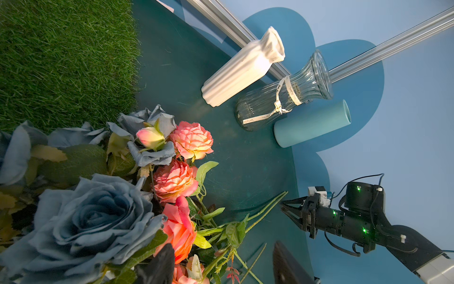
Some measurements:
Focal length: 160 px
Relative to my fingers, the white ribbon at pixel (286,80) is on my right.
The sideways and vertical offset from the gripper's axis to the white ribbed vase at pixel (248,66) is 4.3 cm to the right and 9.0 cm up.
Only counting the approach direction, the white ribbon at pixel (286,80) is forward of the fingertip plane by 31.4 cm.
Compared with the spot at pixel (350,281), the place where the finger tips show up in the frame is higher.
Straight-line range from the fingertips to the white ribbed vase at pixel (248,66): 26.7 cm.
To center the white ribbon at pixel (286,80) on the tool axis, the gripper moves 13.6 cm to the right and 6.6 cm up.
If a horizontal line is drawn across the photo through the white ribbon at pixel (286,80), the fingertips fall below it.
